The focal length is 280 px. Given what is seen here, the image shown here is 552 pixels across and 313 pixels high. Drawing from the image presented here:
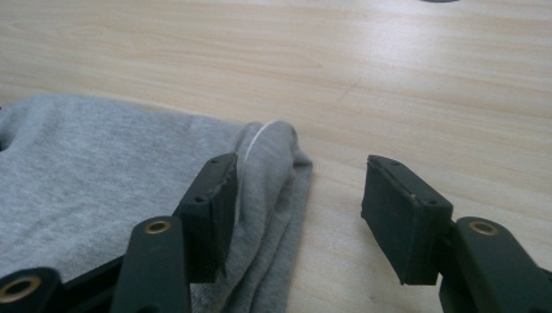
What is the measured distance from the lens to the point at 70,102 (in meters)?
0.172

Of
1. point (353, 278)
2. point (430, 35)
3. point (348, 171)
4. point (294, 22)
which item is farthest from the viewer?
point (294, 22)

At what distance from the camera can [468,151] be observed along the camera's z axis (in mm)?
125

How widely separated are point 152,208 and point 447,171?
128 mm

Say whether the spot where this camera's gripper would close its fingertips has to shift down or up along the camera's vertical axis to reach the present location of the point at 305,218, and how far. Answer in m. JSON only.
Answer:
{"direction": "down", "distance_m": 0.021}

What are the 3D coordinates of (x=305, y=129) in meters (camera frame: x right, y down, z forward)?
(0.016, -0.014, 0.150)

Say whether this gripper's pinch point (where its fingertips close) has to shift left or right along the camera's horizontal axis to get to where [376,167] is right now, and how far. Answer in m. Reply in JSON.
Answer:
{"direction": "right", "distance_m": 0.023}

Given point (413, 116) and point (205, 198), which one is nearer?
point (205, 198)

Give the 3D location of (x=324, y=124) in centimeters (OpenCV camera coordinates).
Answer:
(2.6, -1.7, 14.9)

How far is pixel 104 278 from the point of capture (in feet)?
0.202

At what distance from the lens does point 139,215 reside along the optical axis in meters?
0.116

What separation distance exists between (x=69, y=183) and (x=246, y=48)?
5.12 inches

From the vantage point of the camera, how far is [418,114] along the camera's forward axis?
140 mm

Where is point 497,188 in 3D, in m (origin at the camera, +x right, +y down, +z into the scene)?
(0.092, 0.013, 0.116)

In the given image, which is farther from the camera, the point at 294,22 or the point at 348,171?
the point at 294,22

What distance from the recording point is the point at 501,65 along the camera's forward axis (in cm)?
14.2

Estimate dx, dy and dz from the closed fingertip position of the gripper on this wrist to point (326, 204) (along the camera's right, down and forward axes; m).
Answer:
(0.014, 0.015, 0.016)

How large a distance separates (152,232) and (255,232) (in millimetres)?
36

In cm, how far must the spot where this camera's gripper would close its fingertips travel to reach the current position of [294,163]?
2.2

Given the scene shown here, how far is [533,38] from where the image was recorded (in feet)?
0.479

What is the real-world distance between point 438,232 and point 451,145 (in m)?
0.077

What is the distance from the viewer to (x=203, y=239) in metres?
0.070

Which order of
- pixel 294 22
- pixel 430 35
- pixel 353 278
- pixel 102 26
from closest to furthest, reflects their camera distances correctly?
pixel 353 278, pixel 430 35, pixel 294 22, pixel 102 26

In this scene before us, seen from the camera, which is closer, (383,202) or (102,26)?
(383,202)

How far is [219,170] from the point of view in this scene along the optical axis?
0.285ft

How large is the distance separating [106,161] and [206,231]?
10.2cm

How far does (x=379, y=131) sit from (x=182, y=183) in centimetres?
9.7
